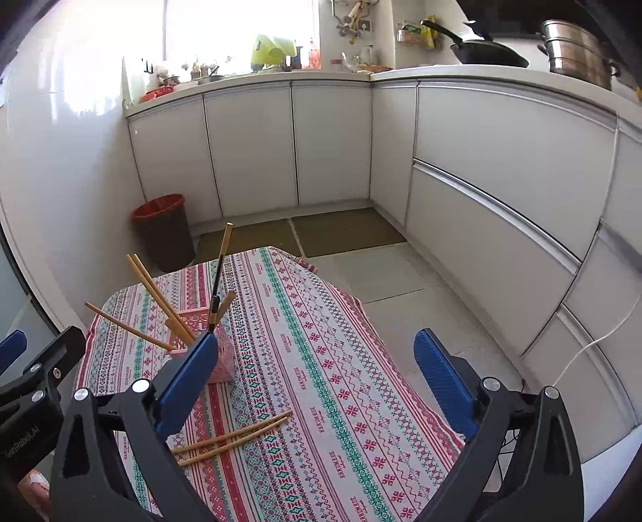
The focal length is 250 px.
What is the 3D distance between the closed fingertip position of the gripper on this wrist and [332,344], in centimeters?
27.5

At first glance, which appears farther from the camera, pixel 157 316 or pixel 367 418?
pixel 157 316

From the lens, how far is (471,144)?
21.42 inches

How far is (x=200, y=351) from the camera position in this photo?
90 millimetres

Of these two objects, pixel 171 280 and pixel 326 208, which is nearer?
pixel 171 280

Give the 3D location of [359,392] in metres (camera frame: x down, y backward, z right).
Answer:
(0.181, -0.315, 0.060)

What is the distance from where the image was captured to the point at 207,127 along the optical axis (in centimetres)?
91.1

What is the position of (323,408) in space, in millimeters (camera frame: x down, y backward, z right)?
(196, -298, 9)

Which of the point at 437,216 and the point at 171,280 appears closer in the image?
the point at 171,280

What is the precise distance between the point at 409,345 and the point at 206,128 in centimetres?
117.8

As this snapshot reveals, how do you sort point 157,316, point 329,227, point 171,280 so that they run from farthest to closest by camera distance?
point 329,227 > point 171,280 > point 157,316

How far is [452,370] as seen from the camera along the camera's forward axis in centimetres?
7.7

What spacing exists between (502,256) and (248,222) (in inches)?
45.34

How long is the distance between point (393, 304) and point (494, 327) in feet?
1.189

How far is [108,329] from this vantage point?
395 millimetres

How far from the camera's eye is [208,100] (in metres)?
0.837

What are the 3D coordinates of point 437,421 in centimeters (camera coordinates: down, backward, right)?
(22.6, -27.7, 17.5)

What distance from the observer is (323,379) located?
337 mm

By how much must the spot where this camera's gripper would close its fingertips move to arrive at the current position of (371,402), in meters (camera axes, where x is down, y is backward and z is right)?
(0.154, -0.171, 0.074)

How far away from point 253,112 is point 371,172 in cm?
68.0

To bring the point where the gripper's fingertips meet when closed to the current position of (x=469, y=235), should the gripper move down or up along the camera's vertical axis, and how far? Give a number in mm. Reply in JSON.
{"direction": "up", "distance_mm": 128}

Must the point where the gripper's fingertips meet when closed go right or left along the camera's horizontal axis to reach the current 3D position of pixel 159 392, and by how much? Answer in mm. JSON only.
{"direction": "left", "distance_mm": 54}

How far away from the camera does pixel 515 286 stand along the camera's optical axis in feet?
1.630

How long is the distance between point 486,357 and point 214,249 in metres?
1.195

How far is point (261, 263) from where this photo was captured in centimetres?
56.2

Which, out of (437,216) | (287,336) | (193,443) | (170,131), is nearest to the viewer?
(193,443)

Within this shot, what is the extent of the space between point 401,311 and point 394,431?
54.6cm
